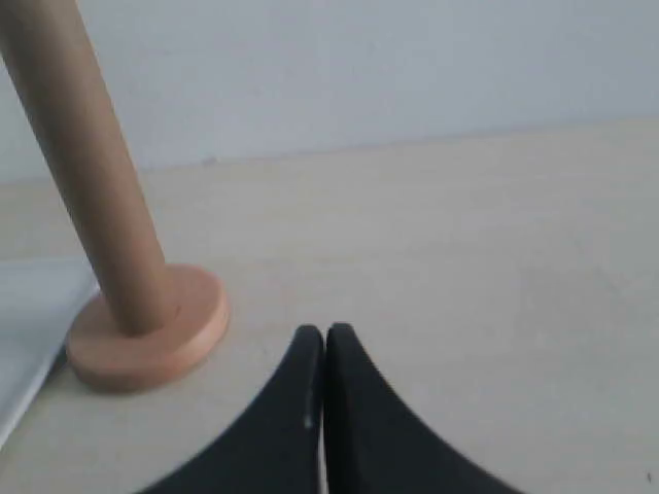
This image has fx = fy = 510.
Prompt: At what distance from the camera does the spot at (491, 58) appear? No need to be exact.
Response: about 0.62m

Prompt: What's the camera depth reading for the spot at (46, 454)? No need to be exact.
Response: about 0.34m

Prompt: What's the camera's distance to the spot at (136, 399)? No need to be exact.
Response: about 0.37m

